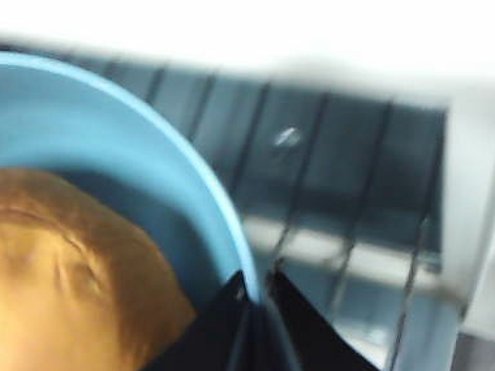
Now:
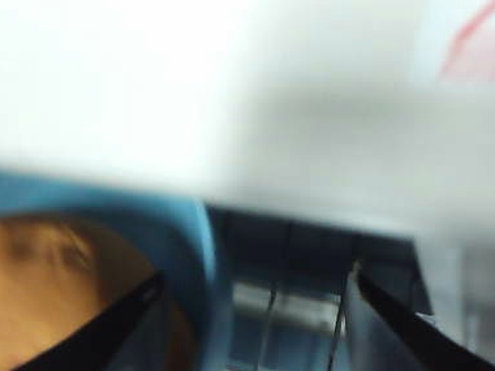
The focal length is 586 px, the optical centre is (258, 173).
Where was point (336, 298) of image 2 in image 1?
[344, 234]
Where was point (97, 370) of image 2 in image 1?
on the gripper
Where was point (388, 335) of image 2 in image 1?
on the gripper
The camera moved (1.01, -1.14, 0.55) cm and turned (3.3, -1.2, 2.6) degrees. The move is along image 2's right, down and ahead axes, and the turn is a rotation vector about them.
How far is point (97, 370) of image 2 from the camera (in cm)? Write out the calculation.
Match in image 1: it moves with the camera, so can't triangulate
Estimated depth ≈ 8.7 cm
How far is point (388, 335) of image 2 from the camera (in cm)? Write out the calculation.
Match in image 1: it moves with the camera, so can't triangulate
Estimated depth ≈ 10.2 cm
